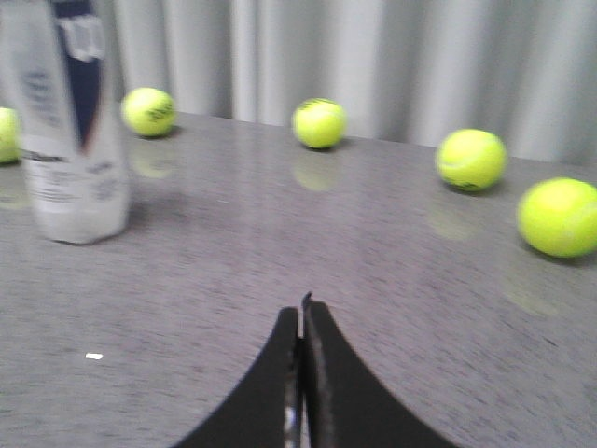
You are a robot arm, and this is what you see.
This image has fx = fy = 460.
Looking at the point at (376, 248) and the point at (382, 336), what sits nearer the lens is the point at (382, 336).
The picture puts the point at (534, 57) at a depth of 564 mm.
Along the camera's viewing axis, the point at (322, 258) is 394 mm out.
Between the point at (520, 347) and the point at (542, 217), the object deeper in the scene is the point at (542, 217).
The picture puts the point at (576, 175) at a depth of 563 mm.
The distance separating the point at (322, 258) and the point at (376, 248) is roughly 52 mm.
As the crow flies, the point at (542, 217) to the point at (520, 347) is 125 mm.
